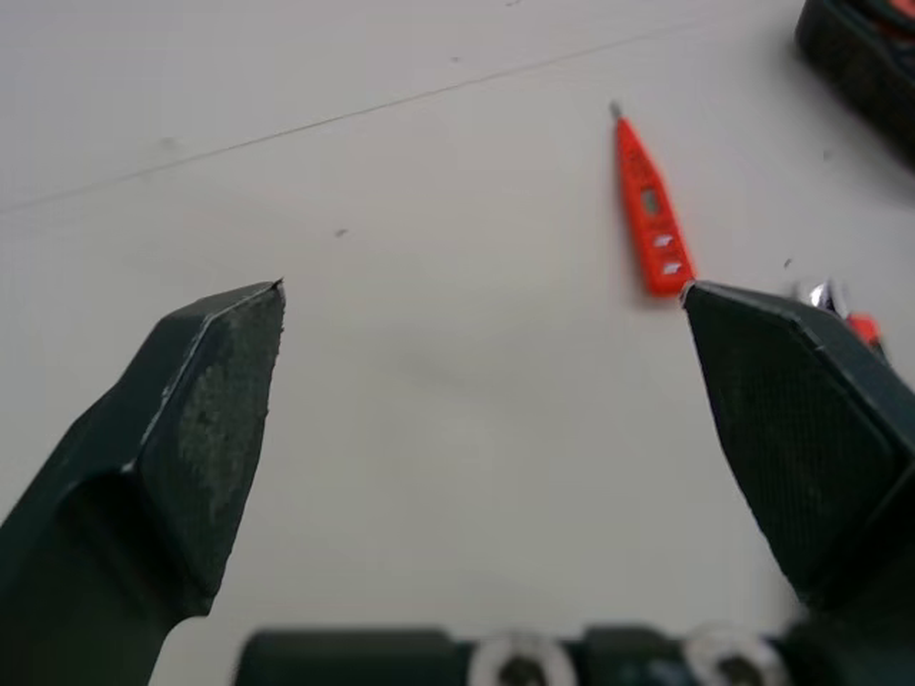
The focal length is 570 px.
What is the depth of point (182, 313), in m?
0.072
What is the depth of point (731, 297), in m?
0.084
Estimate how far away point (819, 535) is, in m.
0.065
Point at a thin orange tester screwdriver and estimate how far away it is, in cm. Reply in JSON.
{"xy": [659, 242], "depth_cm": 24.1}
